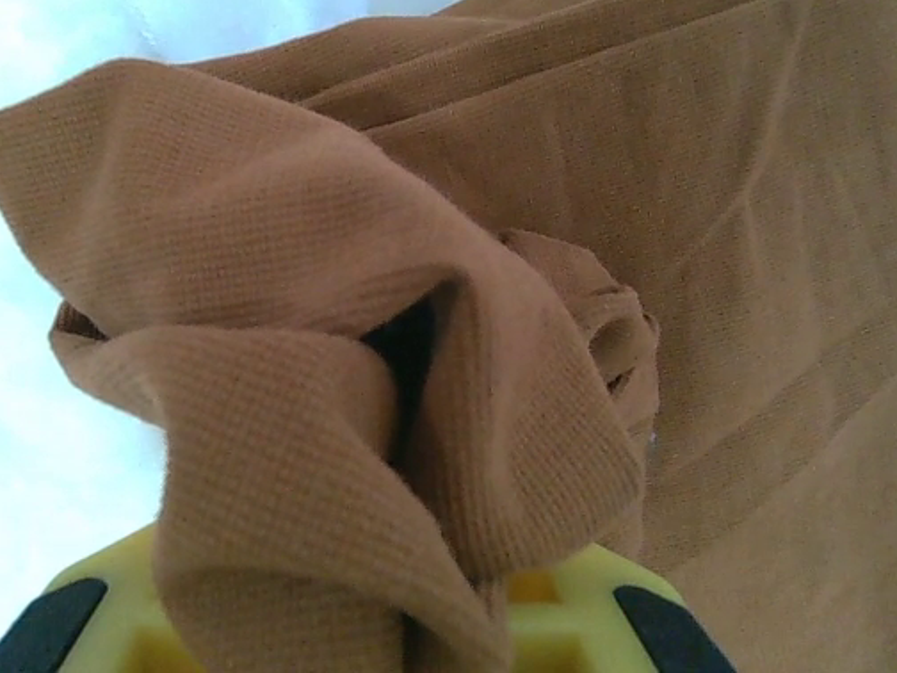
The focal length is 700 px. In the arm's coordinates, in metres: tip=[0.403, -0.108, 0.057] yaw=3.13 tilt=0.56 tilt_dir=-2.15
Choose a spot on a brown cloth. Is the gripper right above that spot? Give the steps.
Brown cloth: at (321, 246)
Where the gripper would land: (288, 429)
Error right in the picture ~ -0.010 m (measured in the arm's xy plane; from this camera angle, the point appears right of the landing spot)
Error up in the picture ~ 0.035 m
Picture right, in the arm's axes = (cos(yaw), sin(yaw)) = (cos(3.13), sin(3.13)) = (-1.000, 0.012)
Picture up, in the arm's axes = (-sin(yaw), cos(yaw)) = (-0.012, -1.000)
Move = error right * picture right + error up * picture up = -0.010 * (-1.000, 0.012) + 0.035 * (-0.012, -1.000) = (0.010, -0.035) m
Target = tip + move = (0.403, -0.108) + (0.010, -0.035) = (0.413, -0.143) m
Length of the move = sqrt(0.010**2 + (-0.035)**2) = 0.036 m
Lined up (within 0.02 m)? 0.036 >= 0.02, so no
